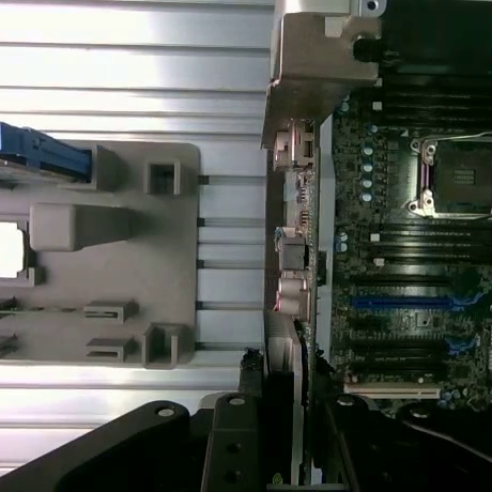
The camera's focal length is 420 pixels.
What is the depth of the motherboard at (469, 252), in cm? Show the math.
Actual size: about 30.4 cm
Endpoints: (468, 406), (471, 78)
Size in pixels = sqrt((471 - 468)^2 + (406 - 78)^2) = 328 px
Depth = focal length * actual size / size in pixels = 420 * 30.4 / 328 = 38.9 cm
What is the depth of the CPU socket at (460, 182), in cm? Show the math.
Actual size: about 7.3 cm
Endpoints: (460, 136), (460, 217)
Size in pixels = 217 - 136 = 81 px
Depth = focal length * actual size / size in pixels = 420 * 7.3 / 81 = 37.9 cm
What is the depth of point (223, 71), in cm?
39.1
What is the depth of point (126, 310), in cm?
38.1
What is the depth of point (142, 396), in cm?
40.6
